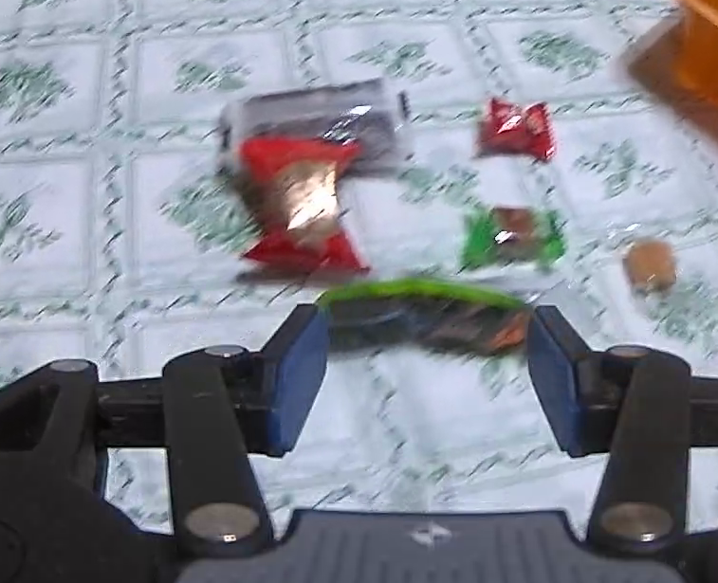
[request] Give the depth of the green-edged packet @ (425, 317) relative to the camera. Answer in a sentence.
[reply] The green-edged packet @ (425, 317) is at a depth of 271 millimetres.
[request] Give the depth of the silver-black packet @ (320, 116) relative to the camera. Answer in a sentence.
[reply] The silver-black packet @ (320, 116) is at a depth of 316 millimetres.
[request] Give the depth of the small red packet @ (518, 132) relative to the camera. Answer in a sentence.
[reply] The small red packet @ (518, 132) is at a depth of 333 millimetres.
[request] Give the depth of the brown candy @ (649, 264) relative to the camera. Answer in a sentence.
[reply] The brown candy @ (649, 264) is at a depth of 306 millimetres.
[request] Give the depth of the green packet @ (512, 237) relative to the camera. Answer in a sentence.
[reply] The green packet @ (512, 237) is at a depth of 302 millimetres.
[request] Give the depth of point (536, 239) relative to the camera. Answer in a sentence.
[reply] Point (536, 239) is at a depth of 302 millimetres.
